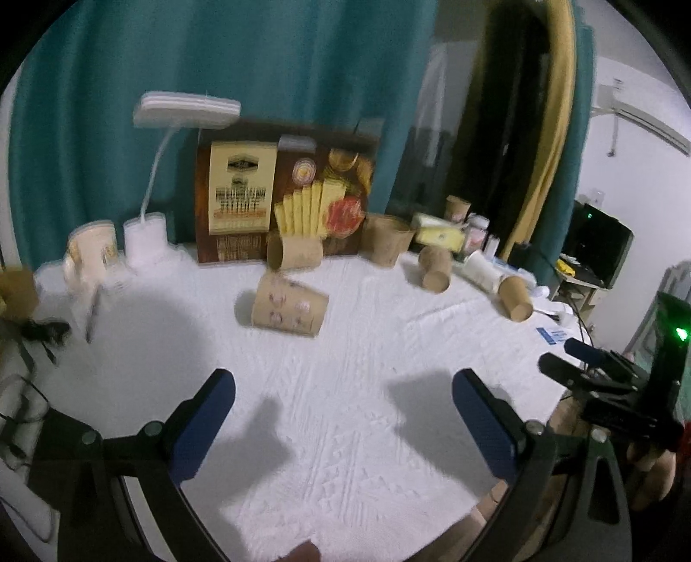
> If the camera photo were rotated 360 degrees, which side of the desk lamp @ (171, 110) would the cup @ (286, 305) appear on: left or right?
right
> If the items were listed from top to bottom as they appear in the image, would the desk lamp @ (171, 110) come before the cup @ (286, 305)?
yes
> If the desk lamp @ (171, 110) and the cup @ (286, 305) were both pushed rightward across the camera's view, which of the cup @ (286, 305) or the desk lamp @ (171, 110) would be in the lead?
the cup
